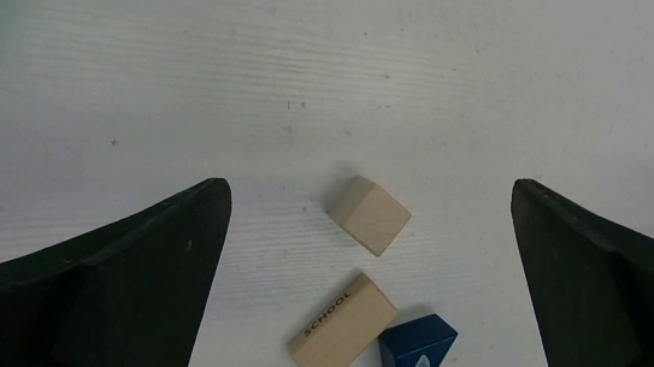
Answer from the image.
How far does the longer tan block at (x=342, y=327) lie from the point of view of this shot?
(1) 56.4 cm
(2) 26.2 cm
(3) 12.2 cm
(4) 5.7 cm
2
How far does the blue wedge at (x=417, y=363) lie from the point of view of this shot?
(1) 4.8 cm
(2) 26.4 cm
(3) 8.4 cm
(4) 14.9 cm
2
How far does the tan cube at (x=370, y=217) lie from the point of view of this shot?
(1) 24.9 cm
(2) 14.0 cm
1
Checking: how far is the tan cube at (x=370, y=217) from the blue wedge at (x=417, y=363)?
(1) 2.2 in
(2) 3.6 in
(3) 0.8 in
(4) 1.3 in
2
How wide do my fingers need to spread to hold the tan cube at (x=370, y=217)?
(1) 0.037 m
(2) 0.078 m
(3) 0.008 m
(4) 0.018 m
1
